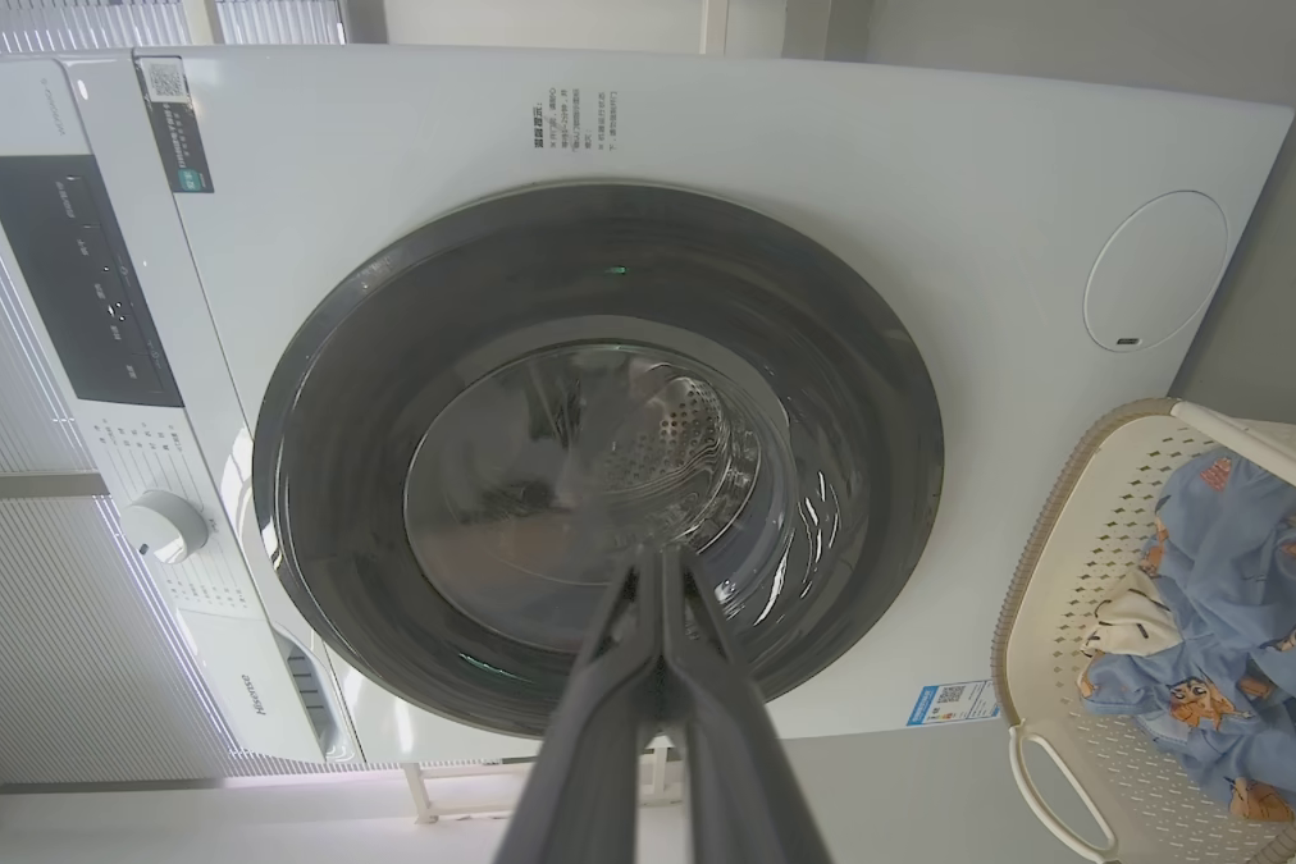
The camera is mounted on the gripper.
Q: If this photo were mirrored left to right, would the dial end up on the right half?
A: yes
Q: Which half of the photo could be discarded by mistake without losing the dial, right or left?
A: right
